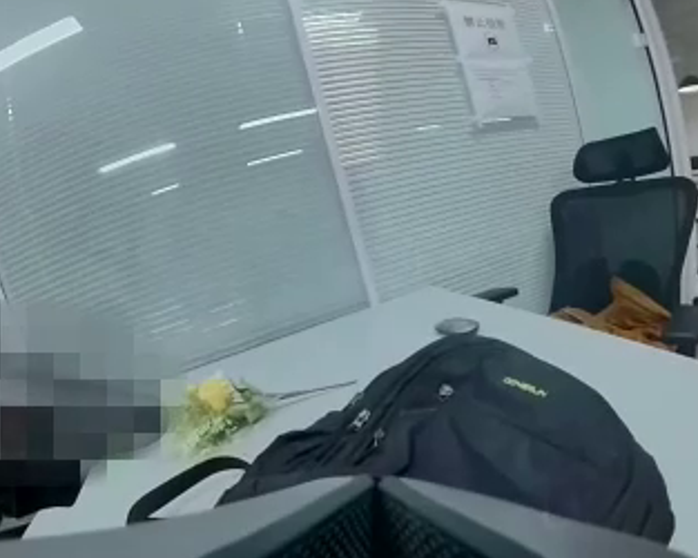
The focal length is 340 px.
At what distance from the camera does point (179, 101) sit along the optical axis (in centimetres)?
88.1

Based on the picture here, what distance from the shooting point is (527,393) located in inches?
11.13

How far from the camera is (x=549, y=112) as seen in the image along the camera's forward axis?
118.6cm

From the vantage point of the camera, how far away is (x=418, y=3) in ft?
3.335

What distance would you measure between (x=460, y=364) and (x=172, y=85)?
1.050 meters

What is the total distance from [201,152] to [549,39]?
4.746 feet

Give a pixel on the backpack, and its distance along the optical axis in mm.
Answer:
(518, 409), 277 mm

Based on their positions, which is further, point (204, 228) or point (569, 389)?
point (204, 228)

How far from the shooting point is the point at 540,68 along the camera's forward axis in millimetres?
1155

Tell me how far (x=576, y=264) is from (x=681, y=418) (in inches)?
37.03

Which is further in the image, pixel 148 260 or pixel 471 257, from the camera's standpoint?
pixel 471 257

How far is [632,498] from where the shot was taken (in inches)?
6.22

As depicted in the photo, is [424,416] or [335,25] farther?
[335,25]

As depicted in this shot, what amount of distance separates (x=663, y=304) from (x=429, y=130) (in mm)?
918

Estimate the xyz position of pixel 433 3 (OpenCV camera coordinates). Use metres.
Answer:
(0.283, -1.004, 1.030)

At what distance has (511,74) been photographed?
111.8cm

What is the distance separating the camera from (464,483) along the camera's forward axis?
0.788ft

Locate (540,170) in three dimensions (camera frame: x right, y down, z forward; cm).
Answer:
(75.0, -44.5, 119.9)
